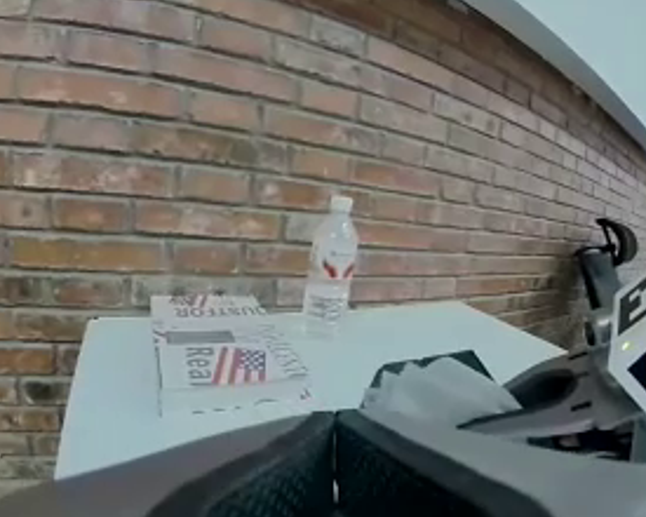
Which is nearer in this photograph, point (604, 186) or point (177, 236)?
point (177, 236)

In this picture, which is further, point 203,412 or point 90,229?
point 90,229

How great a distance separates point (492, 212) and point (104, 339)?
2.932 ft

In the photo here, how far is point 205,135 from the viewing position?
51.4 centimetres

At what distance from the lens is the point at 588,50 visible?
0.725m

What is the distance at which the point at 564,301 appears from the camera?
1232 mm

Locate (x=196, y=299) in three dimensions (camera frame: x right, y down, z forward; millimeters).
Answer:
(-203, 67, 552)

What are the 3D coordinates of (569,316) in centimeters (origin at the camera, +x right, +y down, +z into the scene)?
(101.8, 24.8, 129.2)

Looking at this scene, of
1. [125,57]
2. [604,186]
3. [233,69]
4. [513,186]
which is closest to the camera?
[125,57]

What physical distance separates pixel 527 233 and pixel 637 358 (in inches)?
38.40

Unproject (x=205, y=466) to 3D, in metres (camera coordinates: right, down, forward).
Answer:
(-0.026, 0.046, 0.071)

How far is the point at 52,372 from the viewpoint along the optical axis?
486mm

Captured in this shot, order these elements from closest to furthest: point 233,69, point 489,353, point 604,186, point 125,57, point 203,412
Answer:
1. point 203,412
2. point 125,57
3. point 233,69
4. point 489,353
5. point 604,186

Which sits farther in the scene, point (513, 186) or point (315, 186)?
point (513, 186)

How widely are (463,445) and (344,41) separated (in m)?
0.664

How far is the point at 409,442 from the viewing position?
8.1cm

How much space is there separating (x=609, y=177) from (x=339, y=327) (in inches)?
55.20

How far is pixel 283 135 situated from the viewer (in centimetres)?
57.1

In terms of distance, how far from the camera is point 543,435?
0.181 meters

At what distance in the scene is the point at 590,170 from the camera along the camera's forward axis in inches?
43.75

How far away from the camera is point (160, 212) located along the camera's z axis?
512 millimetres

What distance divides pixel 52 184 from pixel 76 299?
0.176 metres

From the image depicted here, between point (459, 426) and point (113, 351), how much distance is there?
415 millimetres
